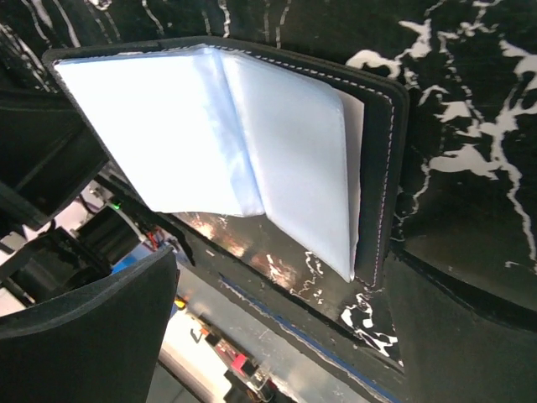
Along the approach axis only, how far from the fingertips to the black cover located at 383,96? Give it in millimeters. Roughly is fine.
around 6 mm
The black cover located at 383,96: left or right of the hand?
right
